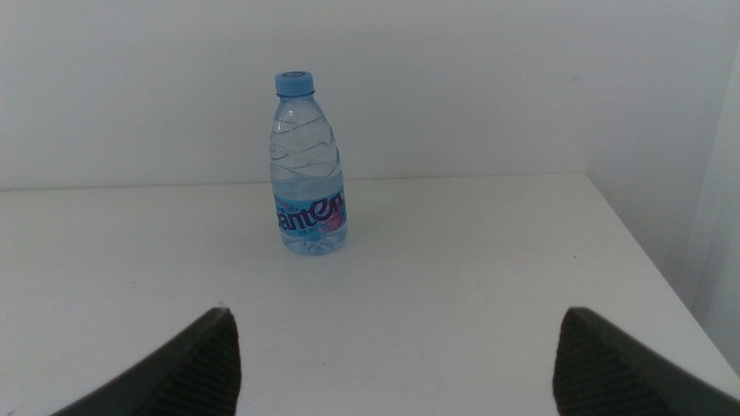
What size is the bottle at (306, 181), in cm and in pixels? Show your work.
Real size ~ 16.7 cm
Opposite edges: (291, 72), (317, 254)
Size in the image = sqrt((317 - 291)**2 + (254 - 72)**2) = 184 px
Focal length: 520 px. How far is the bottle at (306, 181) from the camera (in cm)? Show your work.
Distance from the camera = focal length * real size / size in the image = 520 * 16.7 / 184 = 47.2 cm
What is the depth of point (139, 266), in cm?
49.8
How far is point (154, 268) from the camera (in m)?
0.493
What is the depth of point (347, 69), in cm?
60.5
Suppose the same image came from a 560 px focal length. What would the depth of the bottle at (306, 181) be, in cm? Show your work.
Distance from the camera = focal length * real size / size in the image = 560 * 16.7 / 184 = 50.8 cm
